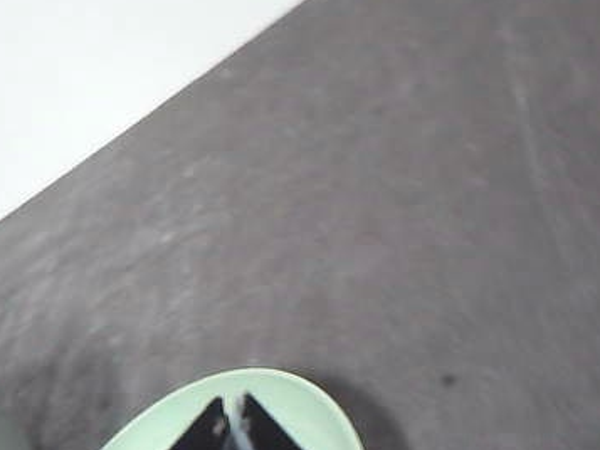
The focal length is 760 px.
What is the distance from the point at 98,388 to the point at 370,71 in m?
0.299

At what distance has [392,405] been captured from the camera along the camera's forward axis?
0.332m

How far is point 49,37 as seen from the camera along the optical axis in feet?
2.534

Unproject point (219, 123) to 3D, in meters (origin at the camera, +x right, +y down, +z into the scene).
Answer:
(-0.072, -0.090, 0.674)

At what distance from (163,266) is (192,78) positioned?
0.320 metres

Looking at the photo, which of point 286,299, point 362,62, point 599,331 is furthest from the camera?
point 362,62

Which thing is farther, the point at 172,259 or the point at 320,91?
the point at 320,91

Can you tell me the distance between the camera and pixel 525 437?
0.286 meters

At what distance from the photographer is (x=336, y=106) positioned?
0.562m

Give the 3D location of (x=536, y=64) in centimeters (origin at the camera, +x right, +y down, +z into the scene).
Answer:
(13.3, -9.0, 44.9)

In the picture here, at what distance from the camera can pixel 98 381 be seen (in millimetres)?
490

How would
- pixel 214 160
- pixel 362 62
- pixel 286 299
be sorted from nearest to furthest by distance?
1. pixel 286 299
2. pixel 362 62
3. pixel 214 160

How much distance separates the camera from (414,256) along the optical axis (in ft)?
1.289

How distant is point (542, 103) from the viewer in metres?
0.421

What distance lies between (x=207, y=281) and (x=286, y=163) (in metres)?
0.107

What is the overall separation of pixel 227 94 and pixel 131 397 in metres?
0.345

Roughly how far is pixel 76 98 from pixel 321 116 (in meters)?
0.361

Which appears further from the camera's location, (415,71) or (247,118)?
(247,118)

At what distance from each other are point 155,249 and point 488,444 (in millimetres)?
343

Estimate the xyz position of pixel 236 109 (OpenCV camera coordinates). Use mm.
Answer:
(-57, -101, 672)

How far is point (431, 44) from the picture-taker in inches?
21.29

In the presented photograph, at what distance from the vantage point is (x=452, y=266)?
1.221 ft

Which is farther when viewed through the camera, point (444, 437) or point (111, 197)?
point (111, 197)
